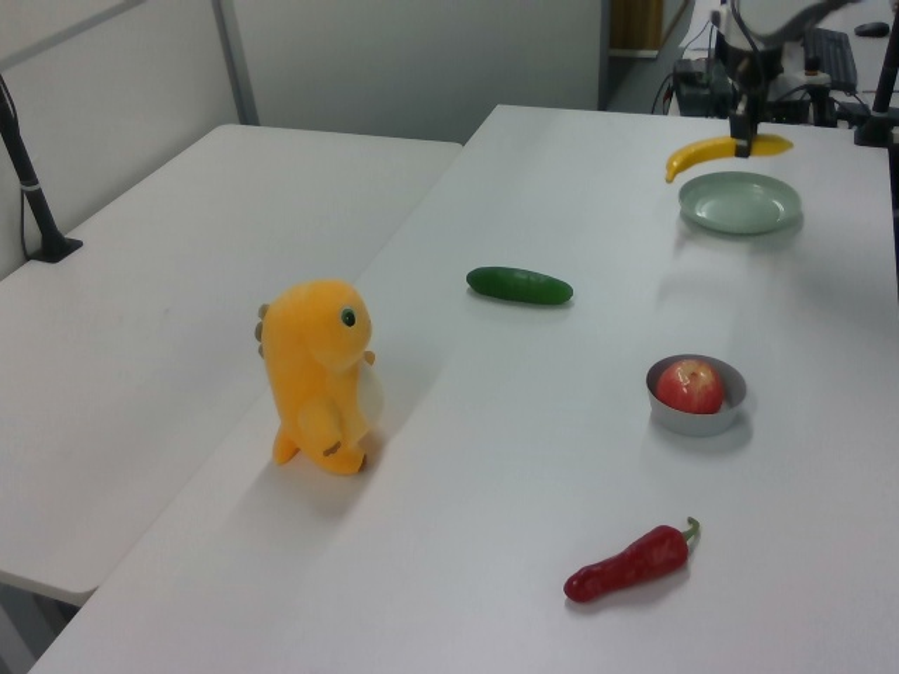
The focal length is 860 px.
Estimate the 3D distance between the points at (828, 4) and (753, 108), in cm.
27.6
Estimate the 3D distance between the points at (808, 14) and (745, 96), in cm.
23.5
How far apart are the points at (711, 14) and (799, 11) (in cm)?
26.3
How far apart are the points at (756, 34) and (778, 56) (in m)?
0.165
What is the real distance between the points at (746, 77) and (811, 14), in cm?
21.5
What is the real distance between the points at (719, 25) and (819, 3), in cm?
25.8
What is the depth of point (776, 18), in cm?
104.6
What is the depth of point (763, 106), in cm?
130.3
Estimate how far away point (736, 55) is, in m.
1.228
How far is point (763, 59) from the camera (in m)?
1.213
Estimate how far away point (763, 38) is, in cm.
108.1
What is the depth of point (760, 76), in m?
1.230
